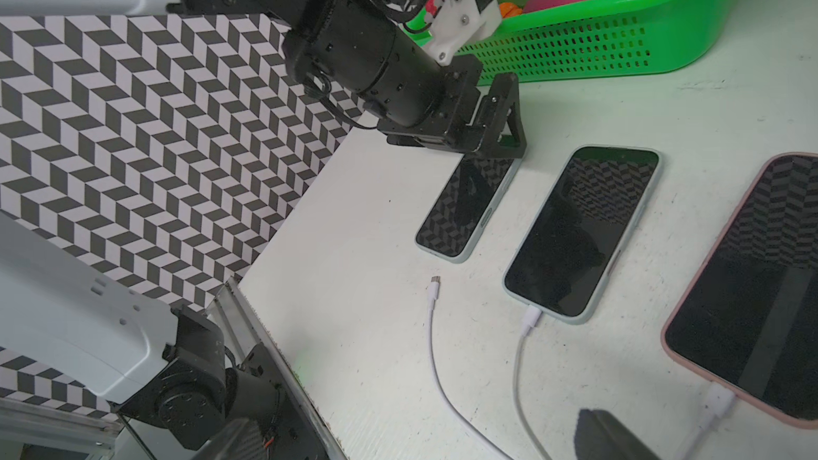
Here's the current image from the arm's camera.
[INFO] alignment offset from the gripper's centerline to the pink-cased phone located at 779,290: right 220 millimeters; down 31 millimeters
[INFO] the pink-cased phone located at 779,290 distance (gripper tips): 243 millimeters
